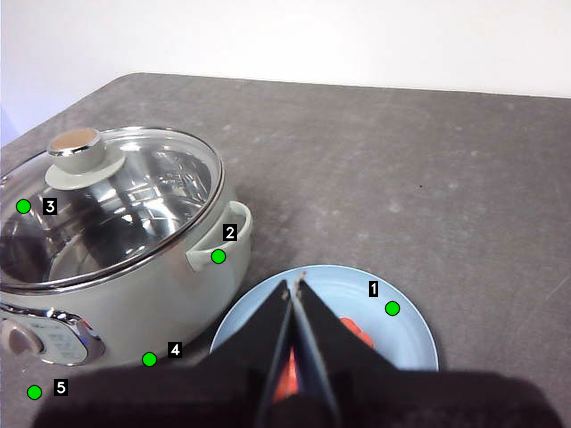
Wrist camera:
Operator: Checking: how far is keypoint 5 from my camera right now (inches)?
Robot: ~15.3 in
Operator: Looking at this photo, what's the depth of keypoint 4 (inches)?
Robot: ~14.4 in
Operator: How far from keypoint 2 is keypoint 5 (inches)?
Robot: ~9.5 in
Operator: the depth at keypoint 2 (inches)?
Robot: ~13.1 in
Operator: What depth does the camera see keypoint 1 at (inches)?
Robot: ~15.4 in
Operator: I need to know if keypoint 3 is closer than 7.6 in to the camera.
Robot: no
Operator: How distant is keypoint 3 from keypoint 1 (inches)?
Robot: ~14.8 in
